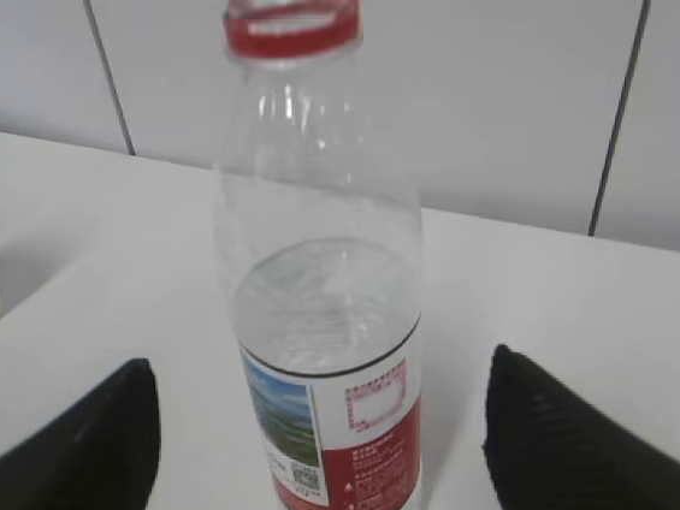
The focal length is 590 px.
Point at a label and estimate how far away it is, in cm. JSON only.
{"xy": [342, 439], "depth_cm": 19.2}
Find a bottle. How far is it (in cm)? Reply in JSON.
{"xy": [318, 215], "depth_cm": 15.5}
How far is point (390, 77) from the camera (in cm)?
40.1
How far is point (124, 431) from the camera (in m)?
0.10
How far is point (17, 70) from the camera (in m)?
0.56
